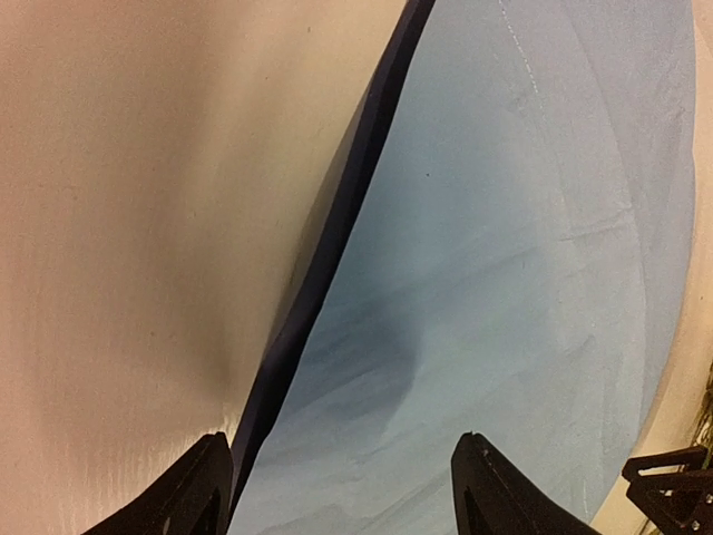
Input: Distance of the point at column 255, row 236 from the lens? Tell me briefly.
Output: 10.2 centimeters or so.
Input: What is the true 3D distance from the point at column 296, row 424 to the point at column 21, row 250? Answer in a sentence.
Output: That's roughly 9.8 centimeters.
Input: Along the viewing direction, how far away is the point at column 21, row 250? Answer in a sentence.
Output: The depth is 7.7 centimeters.
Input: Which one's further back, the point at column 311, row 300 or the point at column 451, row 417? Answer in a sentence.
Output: That's the point at column 451, row 417.
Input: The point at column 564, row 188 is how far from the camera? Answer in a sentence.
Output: I'd estimate 14.9 centimeters.
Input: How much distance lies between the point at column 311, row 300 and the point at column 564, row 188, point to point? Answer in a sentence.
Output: That's roughly 12.2 centimeters.
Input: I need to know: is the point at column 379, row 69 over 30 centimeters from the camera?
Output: no
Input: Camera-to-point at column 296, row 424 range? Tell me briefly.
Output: Depth: 11.4 centimeters.
